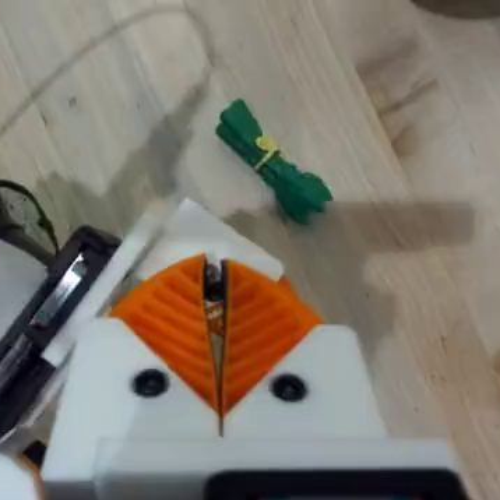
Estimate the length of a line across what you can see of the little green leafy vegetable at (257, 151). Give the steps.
Real size ~ 9.7 cm
Endpoints: (220, 114), (319, 213)
Size in the image = sqrt((319 - 220)**2 + (213 - 114)**2) = 140 px
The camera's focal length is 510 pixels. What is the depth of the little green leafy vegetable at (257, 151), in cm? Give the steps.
Depth = focal length * real size / size in the image = 510 * 9.7 / 140 = 35.3 cm
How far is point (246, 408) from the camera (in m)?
0.128
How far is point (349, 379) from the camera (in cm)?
13.7
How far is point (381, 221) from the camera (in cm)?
36.4
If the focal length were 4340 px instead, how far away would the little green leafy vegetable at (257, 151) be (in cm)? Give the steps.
Depth = focal length * real size / size in the image = 4340 * 9.7 / 140 = 300.7 cm
